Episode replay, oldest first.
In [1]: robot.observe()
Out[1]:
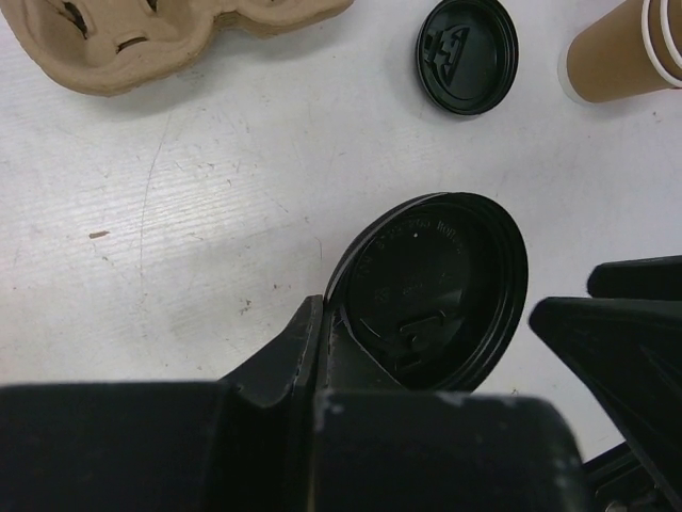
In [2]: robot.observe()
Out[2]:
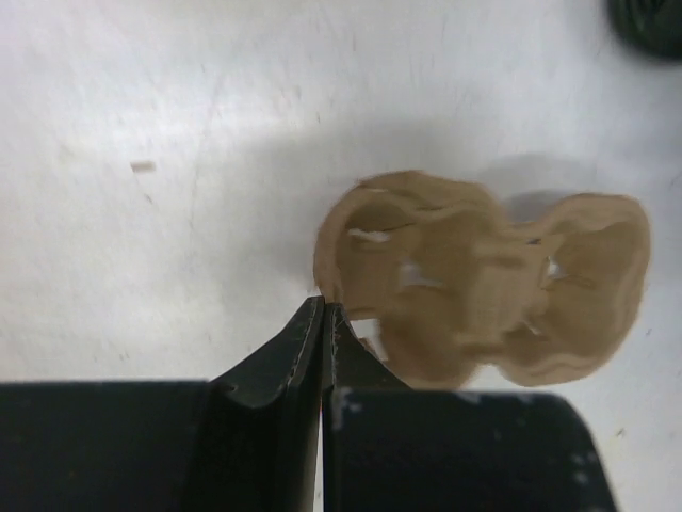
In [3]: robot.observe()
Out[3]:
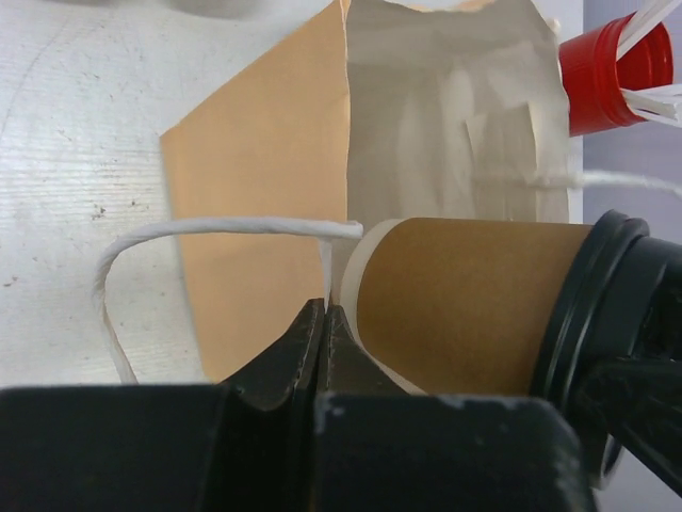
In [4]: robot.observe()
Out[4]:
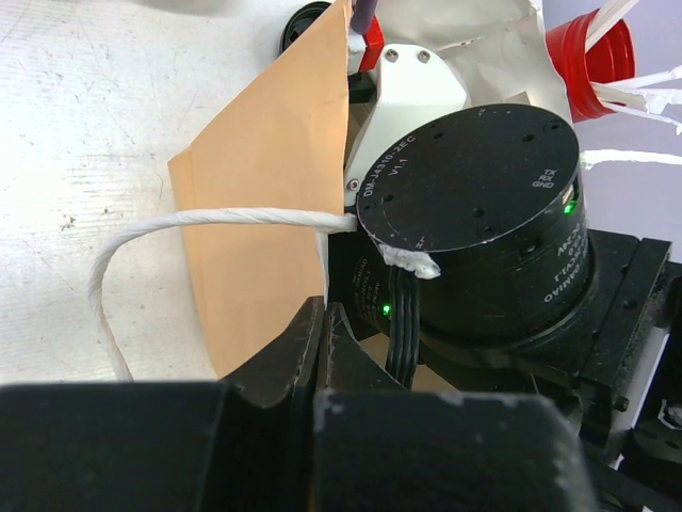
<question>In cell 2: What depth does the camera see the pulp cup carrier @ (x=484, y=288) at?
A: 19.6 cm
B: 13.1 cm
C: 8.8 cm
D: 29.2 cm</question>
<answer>A: 19.6 cm</answer>
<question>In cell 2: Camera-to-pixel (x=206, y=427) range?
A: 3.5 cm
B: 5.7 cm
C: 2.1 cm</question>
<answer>A: 3.5 cm</answer>
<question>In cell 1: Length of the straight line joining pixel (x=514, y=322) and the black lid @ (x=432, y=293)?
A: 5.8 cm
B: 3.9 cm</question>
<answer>B: 3.9 cm</answer>
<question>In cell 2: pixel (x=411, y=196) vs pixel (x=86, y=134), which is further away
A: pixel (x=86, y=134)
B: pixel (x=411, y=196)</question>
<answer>A: pixel (x=86, y=134)</answer>
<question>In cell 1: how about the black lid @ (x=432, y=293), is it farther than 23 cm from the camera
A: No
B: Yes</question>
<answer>A: No</answer>
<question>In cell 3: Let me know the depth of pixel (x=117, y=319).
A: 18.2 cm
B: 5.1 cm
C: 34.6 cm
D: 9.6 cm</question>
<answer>C: 34.6 cm</answer>
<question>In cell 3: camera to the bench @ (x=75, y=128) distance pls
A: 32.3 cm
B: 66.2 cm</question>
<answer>A: 32.3 cm</answer>
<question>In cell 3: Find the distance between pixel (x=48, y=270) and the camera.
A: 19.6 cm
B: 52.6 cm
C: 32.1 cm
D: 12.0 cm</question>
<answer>C: 32.1 cm</answer>
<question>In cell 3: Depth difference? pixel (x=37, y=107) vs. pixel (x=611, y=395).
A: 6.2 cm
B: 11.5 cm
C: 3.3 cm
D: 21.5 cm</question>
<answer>D: 21.5 cm</answer>
